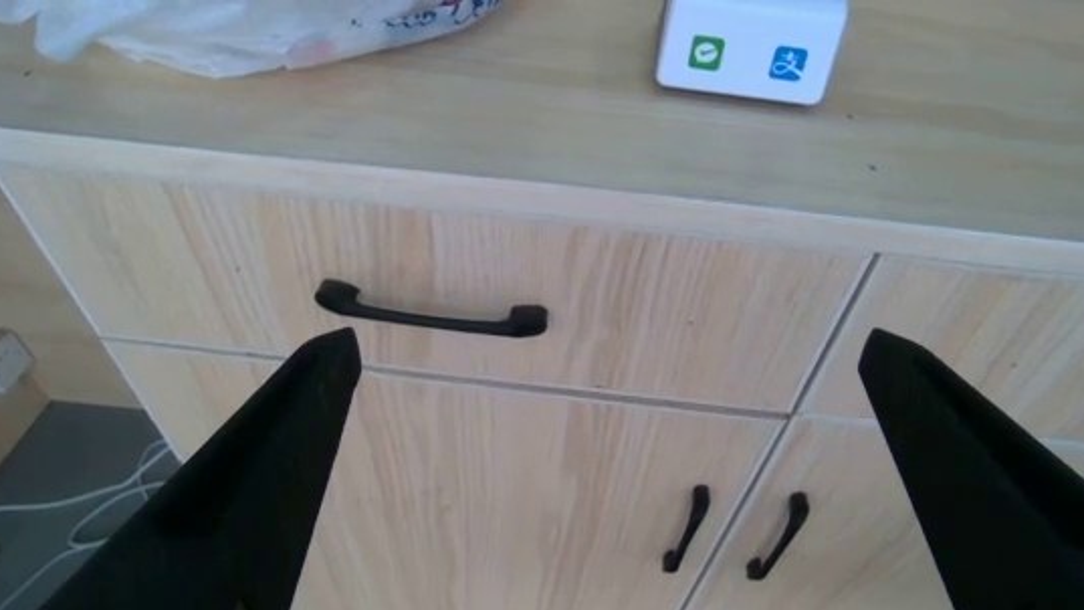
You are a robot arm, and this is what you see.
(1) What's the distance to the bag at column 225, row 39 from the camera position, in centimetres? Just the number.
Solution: 33.1
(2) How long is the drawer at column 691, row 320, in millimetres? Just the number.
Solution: 429
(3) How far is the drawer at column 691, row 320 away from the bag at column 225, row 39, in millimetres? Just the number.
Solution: 272
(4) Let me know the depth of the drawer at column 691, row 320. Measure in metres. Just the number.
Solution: 0.366
